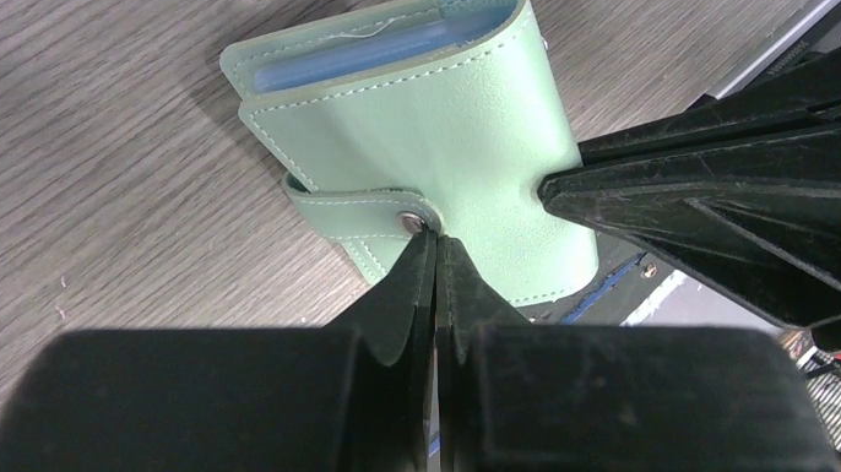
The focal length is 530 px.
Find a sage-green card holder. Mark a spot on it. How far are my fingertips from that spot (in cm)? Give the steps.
Where the fingertips would meet: pixel (431, 244), depth ≈ 14.9 cm
Sage-green card holder: pixel (401, 107), depth ≈ 11.9 cm
Ahead = object depth - fingertip depth = 11.9 - 14.9 = -3.0 cm
Right of the fingertips ≈ -0.6 cm
Down from the fingertips ≈ -3.4 cm
Straight-line distance = √(ahead² + right² + down²) = √((-3.0)² + (-0.6)² + (-3.4)²) = 4.6 cm
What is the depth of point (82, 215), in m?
0.135
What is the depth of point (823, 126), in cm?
11.3
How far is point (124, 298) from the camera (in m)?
0.150
